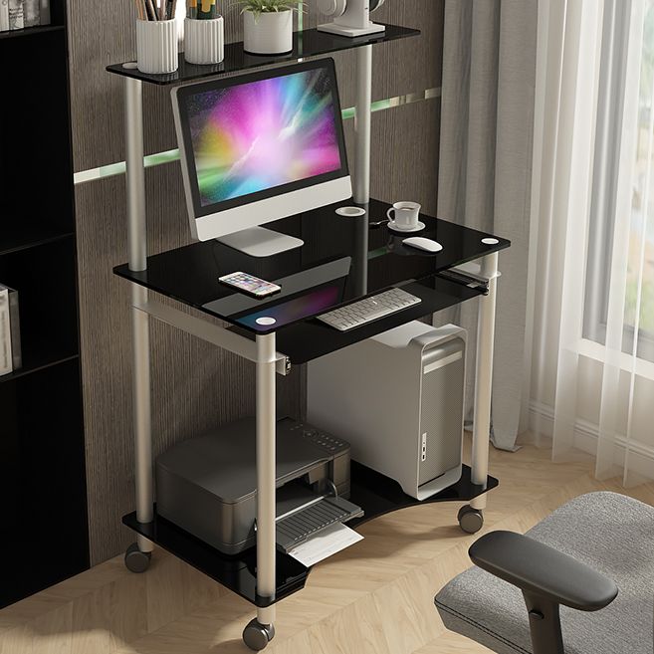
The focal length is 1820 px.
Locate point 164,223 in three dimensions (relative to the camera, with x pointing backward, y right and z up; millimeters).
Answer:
(-4582, -408, 260)

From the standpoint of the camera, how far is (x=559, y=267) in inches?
212

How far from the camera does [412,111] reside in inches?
210

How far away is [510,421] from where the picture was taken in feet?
18.3

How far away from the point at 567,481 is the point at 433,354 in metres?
0.94

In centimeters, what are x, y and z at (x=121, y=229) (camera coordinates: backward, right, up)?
(-442, -50, 24)

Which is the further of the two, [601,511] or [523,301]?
[523,301]

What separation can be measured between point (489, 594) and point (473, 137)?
7.63 feet

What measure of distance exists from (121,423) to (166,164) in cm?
68

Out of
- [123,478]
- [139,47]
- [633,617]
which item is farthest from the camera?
[123,478]

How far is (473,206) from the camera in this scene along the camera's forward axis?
5375mm

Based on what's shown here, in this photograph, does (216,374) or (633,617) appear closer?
(633,617)

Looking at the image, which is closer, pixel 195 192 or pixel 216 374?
pixel 195 192

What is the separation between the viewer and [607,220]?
5320mm

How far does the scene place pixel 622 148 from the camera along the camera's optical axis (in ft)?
16.3

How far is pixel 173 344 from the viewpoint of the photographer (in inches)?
187

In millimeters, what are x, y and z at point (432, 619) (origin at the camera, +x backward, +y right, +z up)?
(-4430, 257, -712)

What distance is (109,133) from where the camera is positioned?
4.25 m

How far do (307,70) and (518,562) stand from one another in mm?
1905

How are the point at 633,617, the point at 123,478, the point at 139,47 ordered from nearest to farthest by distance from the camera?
the point at 633,617 < the point at 139,47 < the point at 123,478

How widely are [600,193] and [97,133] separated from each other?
1669 millimetres

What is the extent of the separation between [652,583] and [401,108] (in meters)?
2.28

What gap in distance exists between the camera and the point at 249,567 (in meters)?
4.40
